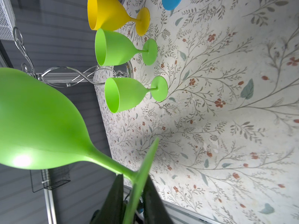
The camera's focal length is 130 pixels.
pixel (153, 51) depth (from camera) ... 39 cm
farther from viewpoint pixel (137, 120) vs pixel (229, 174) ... Pixel (137, 120)
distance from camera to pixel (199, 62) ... 30 cm
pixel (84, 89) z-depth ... 88 cm
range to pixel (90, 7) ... 33 cm
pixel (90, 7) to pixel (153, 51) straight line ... 21 cm
